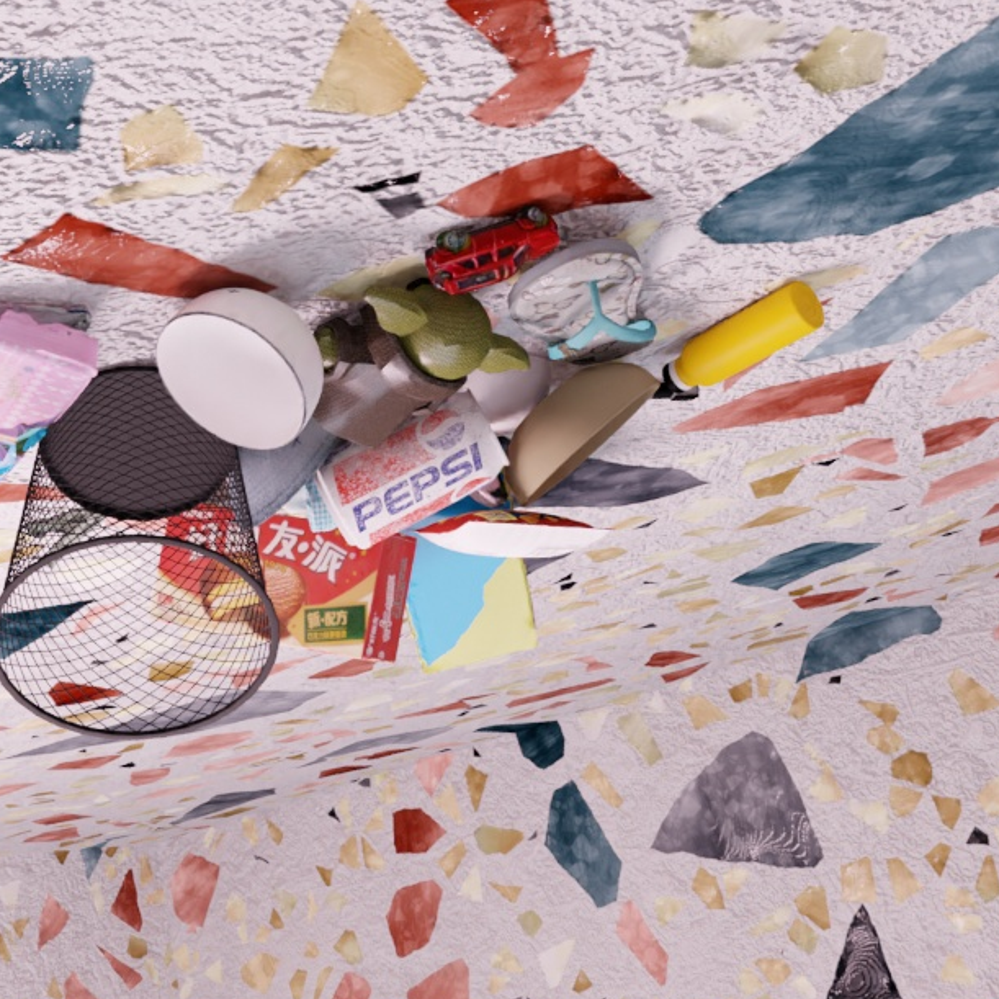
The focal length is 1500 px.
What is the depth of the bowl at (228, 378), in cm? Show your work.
Edges: (155, 364), (322, 364)
Physical size ≈ 11.2 cm
Apparent size = 322 − 155 = 167 px
Depth = focal length × physical size / apparent size = 1500 × 11.2 / 167 = 100.6 cm
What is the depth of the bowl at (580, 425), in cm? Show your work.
Edges: (509, 500), (647, 370)
Physical size ≈ 15.6 cm
Apparent size = √((647 − 509)² + (500 − 370)²) = 190 px
Depth = focal length × physical size / apparent size = 1500 × 15.6 / 190 = 123.2 cm
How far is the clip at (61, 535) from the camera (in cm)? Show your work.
Edges: (17, 555), (94, 516)
Physical size ≈ 7.8 cm
Apparent size = √((94 − 17)² + (555 − 516)²) = 86 px
Depth = focal length × physical size / apparent size = 1500 × 7.8 / 86 = 136.0 cm
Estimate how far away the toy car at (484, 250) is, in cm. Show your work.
Edges: (426, 270), (559, 231)
Physical size ≈ 9.2 cm
Apparent size = √((559 − 426)² + (270 − 231)²) = 139 px
Depth = focal length × physical size / apparent size = 1500 × 9.2 / 139 = 99.3 cm
